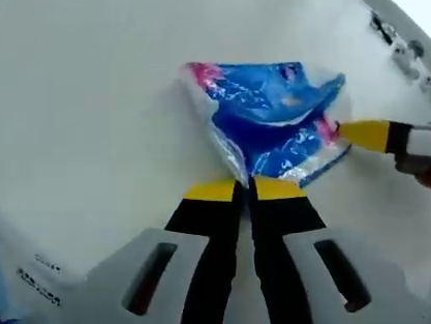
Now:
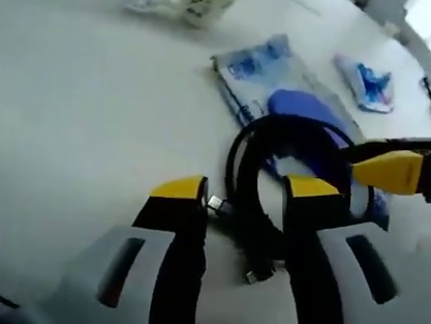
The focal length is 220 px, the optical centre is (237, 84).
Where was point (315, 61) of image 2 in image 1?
[101, 151]
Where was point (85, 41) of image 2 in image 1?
out of view
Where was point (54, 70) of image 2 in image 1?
out of view
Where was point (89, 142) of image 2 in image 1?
out of view
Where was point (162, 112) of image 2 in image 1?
out of view
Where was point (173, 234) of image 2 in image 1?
on the gripper
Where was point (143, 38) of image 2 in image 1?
out of view
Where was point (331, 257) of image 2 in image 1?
on the gripper
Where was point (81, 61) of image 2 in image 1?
out of view
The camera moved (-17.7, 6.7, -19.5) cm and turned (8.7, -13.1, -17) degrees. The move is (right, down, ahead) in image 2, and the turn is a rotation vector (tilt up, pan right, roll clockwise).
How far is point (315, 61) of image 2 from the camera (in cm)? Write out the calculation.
Same point in image 1: (101, 151)
Lens distortion: too large to triangulate
Estimated depth ~ 30.7 cm
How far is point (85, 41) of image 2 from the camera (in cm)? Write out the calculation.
Same point in image 1: out of view, so can't triangulate
Estimated depth ~ 14.8 cm
